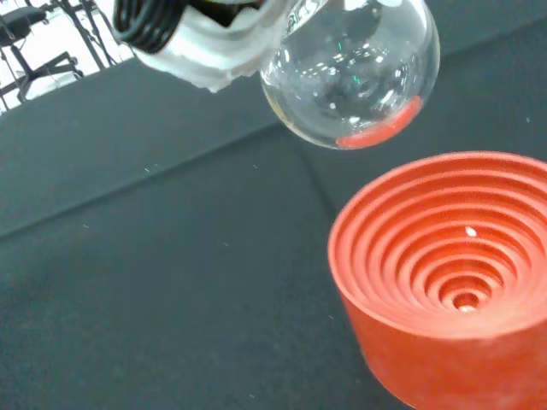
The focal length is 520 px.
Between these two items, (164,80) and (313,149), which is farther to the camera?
(164,80)

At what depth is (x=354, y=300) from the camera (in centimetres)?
18.4

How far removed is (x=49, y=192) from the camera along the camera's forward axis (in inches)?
17.47

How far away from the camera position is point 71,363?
0.914ft

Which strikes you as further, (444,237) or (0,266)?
(0,266)

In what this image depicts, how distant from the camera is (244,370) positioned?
0.239 metres

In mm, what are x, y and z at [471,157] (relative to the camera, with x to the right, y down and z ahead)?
(80, -20, 214)

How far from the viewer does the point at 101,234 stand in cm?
36.7

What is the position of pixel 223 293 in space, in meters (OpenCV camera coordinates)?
(-0.028, 0.047, 0.282)

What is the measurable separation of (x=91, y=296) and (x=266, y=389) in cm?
14.1

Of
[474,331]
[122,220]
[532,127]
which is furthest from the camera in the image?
[122,220]

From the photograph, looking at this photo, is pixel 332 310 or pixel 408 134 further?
pixel 408 134

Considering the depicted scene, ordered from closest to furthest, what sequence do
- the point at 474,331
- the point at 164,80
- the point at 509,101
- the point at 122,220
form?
1. the point at 474,331
2. the point at 509,101
3. the point at 122,220
4. the point at 164,80

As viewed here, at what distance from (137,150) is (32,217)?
0.324 ft

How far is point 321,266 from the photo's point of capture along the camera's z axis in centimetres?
27.3

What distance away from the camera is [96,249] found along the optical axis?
1.160ft

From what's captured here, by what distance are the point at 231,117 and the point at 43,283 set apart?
0.646ft

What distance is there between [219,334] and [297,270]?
0.172ft

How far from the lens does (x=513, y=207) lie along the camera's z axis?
20.5 cm

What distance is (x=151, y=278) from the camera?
0.311 m

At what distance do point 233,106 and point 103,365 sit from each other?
0.850 ft

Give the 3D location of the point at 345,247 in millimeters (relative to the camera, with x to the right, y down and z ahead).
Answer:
(28, 17, 211)

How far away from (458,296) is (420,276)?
0.016m
